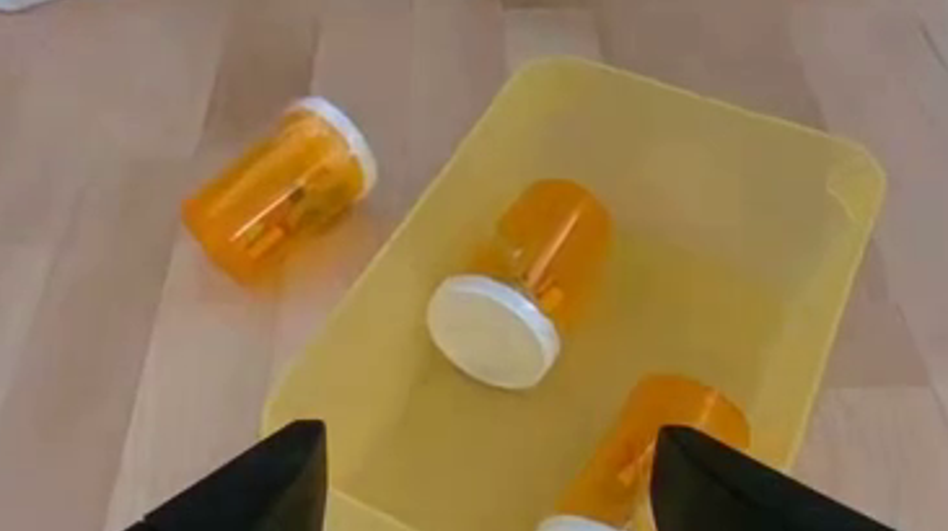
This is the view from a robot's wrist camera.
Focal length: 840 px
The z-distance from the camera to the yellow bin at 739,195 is 30.3 cm.
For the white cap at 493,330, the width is 4.5 cm.
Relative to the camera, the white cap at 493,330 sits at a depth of 27.6 cm.
